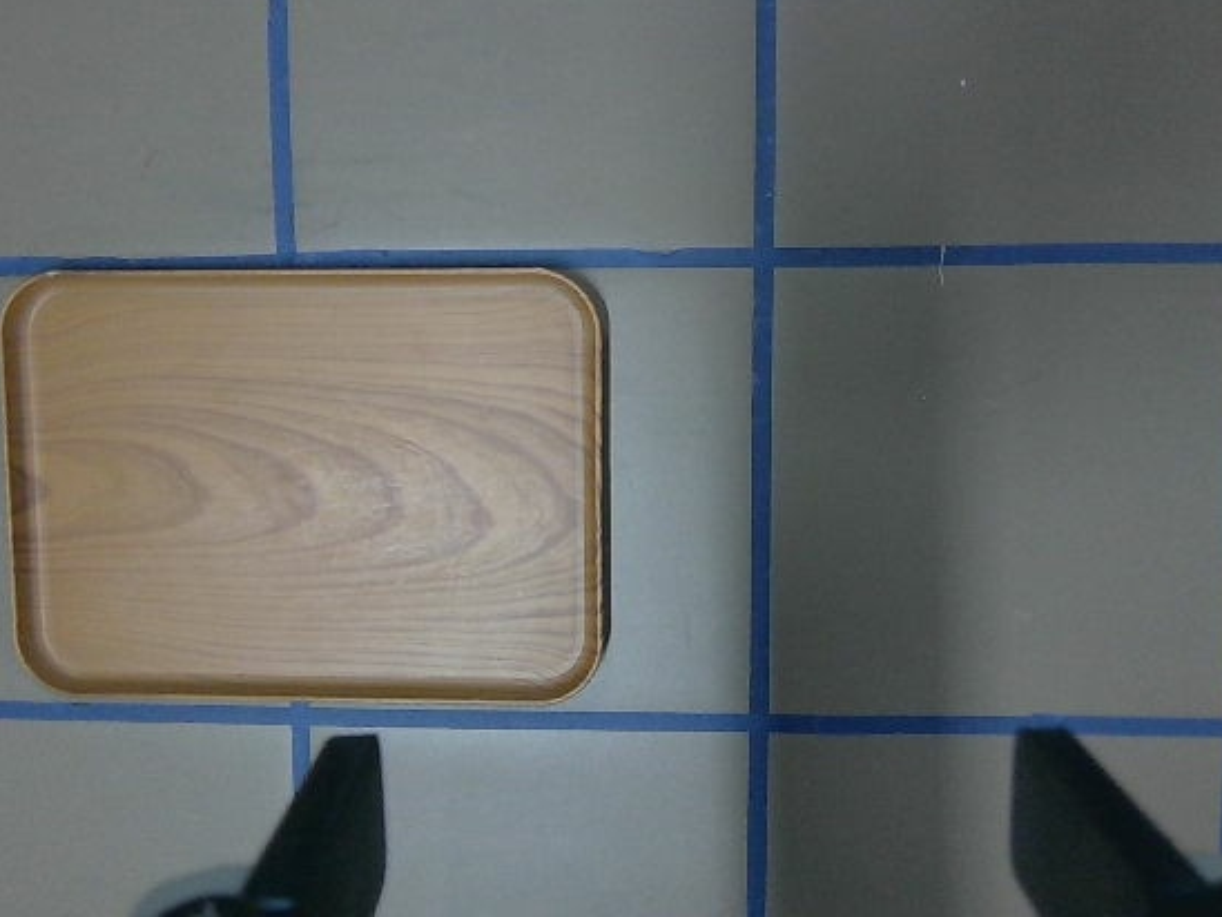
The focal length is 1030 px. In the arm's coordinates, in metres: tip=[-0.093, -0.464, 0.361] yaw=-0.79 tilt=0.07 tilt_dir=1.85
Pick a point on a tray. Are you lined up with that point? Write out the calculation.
Tray: at (304, 483)
Where the gripper would land: (677, 444)
Offset right in the image ≈ -0.192 m
Offset up in the image ≈ -0.019 m
Image right, in the arm's axes = (cos(yaw), sin(yaw)) = (cos(-0.79), sin(-0.79)) = (0.704, -0.710)
Image up, in the arm's axes = (-sin(yaw), cos(yaw)) = (0.710, 0.704)
Move = offset right × image right + offset up × image up = -0.192 × (0.704, -0.710) + (-0.019) × (0.710, 0.704) = (-0.149, 0.123) m
Target = tip + move = (-0.093, -0.464) + (-0.149, 0.123) = (-0.242, -0.341) m
Length of the move = √((-0.149)² + 0.123²) = 0.193 m
Lined up (within 0.02 m)? 0.193 ≥ 0.02, so no
